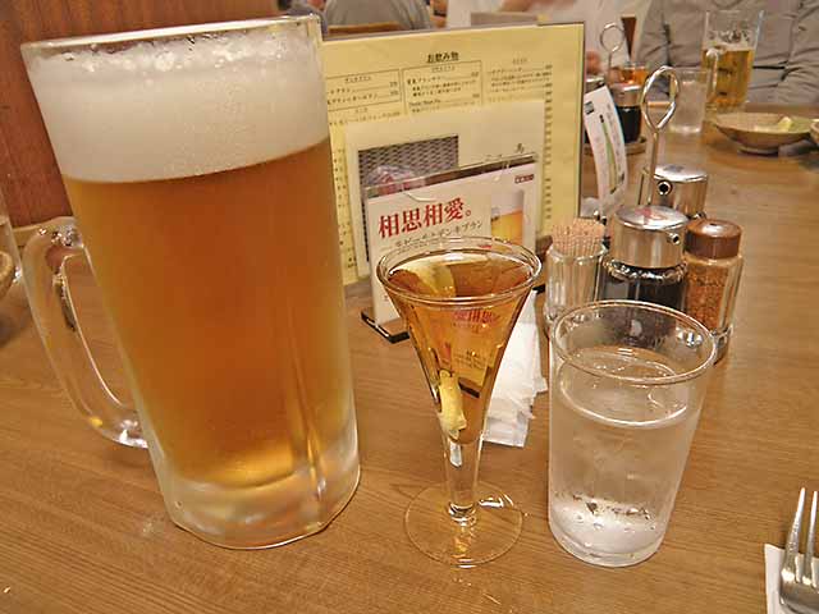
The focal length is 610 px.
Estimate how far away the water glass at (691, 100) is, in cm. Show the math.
Opposite edges: (694, 67), (685, 135)
Physical size: about 11.0 cm
Size in the image = sqrt((694 - 685)^2 + (135 - 67)^2) = 69 px
Distance = focal length * physical size / size in the image = 610 * 11.0 / 69 = 97.2 cm
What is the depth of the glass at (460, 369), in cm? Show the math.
Opposite edges: (464, 236), (442, 562)
Physical size: about 14.2 cm
Size in the image = sqrt((464 - 442)^2 + (562 - 236)^2) = 327 px
Distance = focal length * physical size / size in the image = 610 * 14.2 / 327 = 26.5 cm
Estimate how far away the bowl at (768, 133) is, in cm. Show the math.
Opposite edges: (711, 121), (810, 130)
Physical size: about 14.0 cm
Size in the image = sqrt((810 - 711)^2 + (130 - 121)^2) = 99 px
Distance = focal length * physical size / size in the image = 610 * 14.0 / 99 = 86.3 cm
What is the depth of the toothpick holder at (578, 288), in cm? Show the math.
Opposite edges: (553, 246), (548, 334)
Physical size: about 6.3 cm
Size in the image = sqrt((553 - 548)^2 + (334 - 246)^2) = 88 px
Distance = focal length * physical size / size in the image = 610 * 6.3 / 88 = 43.7 cm
